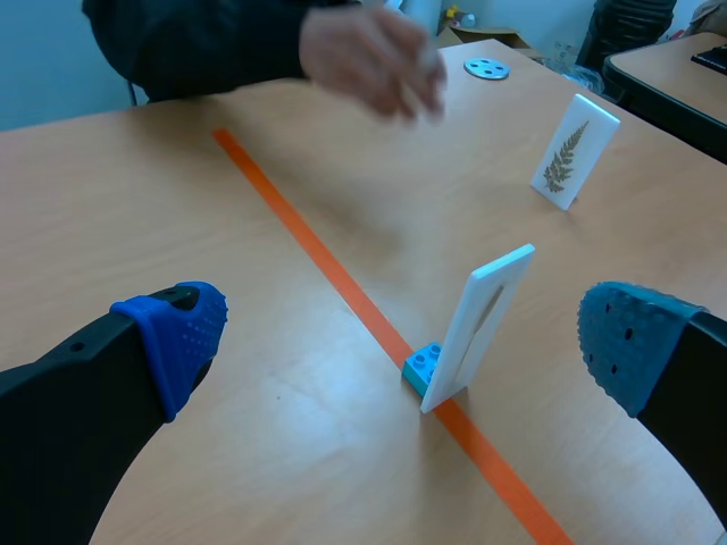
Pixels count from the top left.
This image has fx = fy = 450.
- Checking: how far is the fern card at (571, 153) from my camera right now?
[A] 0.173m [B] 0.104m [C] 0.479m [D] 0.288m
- C
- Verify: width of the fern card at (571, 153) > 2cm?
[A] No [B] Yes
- B
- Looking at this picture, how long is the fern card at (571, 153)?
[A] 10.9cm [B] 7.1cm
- A
